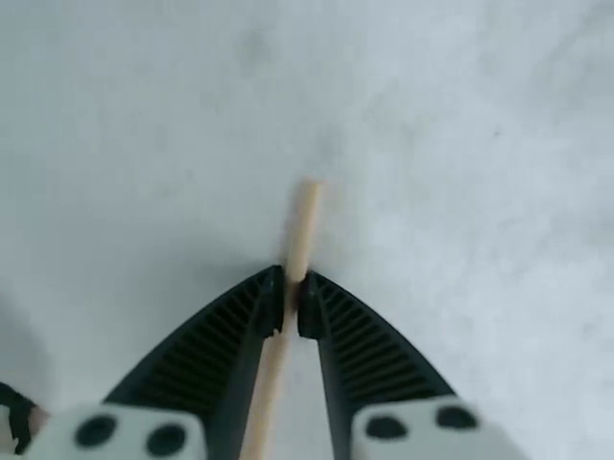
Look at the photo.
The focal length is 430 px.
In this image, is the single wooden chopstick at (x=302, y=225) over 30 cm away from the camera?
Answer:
No.
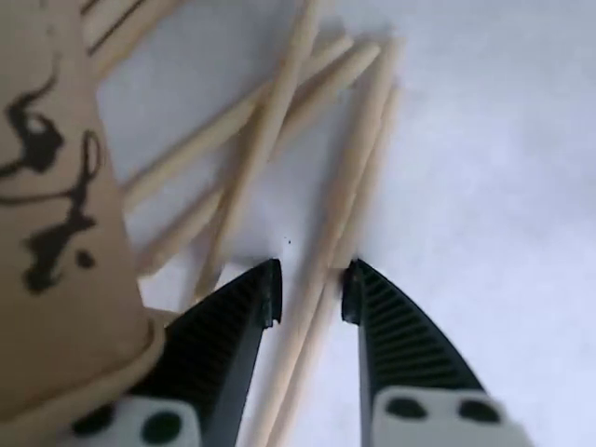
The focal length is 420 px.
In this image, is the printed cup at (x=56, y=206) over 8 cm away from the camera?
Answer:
No.
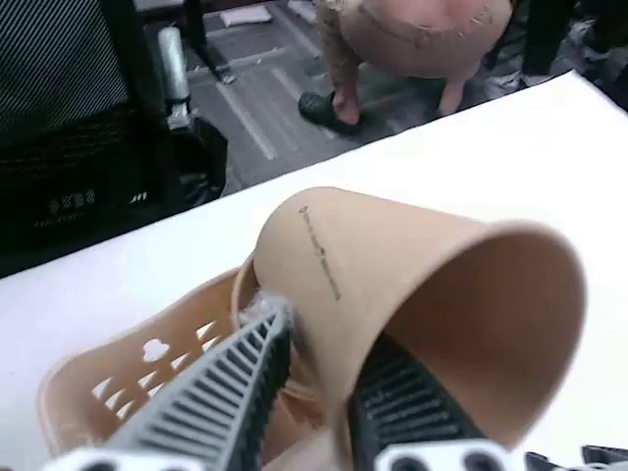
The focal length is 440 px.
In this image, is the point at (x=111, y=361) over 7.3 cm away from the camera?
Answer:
Yes.
